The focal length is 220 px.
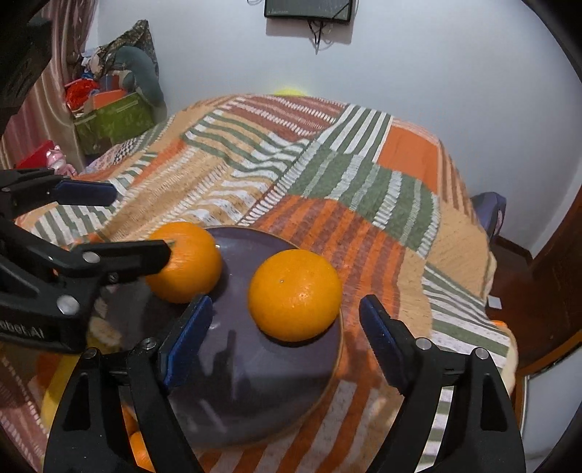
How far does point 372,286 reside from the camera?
0.629 ft

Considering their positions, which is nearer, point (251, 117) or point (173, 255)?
point (173, 255)

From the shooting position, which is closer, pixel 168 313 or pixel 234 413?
pixel 234 413

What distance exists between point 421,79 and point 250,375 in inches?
47.09

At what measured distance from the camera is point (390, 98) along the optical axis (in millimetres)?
818

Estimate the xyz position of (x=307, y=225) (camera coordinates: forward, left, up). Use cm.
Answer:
(22.9, -2.4, 1.6)

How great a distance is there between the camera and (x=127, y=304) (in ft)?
0.504

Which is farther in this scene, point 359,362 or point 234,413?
point 359,362

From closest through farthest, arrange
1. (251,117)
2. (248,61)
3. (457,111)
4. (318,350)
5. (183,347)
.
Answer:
(183,347), (318,350), (251,117), (457,111), (248,61)

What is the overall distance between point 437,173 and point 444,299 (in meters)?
0.239

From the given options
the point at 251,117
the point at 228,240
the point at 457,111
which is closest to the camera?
the point at 228,240

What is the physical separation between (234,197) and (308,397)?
0.209 meters

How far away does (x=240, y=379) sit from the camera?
0.130 m

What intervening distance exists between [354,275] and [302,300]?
3.68 inches

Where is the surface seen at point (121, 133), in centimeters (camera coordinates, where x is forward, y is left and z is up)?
(98.2, 98.9, 65.2)

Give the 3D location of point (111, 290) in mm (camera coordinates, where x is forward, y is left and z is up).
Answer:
(158, 158, -45)

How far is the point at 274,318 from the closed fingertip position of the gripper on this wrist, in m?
0.013

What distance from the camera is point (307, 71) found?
0.848m

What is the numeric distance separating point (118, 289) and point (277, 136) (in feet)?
1.020

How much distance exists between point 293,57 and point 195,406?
1.213m

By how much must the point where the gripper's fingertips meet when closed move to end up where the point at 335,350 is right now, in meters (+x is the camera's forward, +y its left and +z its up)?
(0.005, -0.032, -0.036)

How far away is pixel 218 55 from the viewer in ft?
2.820

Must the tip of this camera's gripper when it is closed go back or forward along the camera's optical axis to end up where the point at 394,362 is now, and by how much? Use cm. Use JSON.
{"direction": "back", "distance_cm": 6.1}

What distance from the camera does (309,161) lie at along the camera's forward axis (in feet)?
1.004

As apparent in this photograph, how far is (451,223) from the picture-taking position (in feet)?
0.817

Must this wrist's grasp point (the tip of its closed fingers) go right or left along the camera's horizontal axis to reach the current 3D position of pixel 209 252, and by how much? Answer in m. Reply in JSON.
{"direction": "left", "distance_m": 0.056}

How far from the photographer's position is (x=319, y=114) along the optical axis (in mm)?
377
